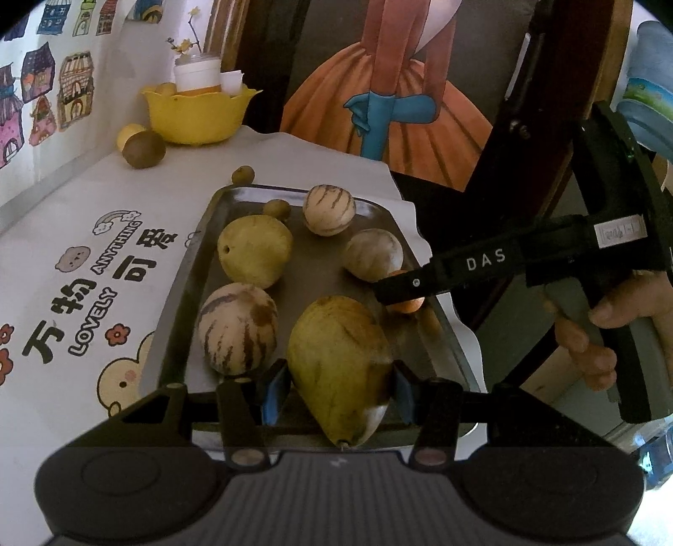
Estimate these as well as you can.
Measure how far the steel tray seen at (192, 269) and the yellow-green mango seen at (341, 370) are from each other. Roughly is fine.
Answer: ~15 centimeters
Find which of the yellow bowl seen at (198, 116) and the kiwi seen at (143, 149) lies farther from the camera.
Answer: the yellow bowl
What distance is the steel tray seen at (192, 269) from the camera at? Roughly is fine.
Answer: ~21 centimeters
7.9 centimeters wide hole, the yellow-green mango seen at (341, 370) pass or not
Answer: yep
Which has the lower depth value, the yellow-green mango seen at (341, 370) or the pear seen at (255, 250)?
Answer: the yellow-green mango
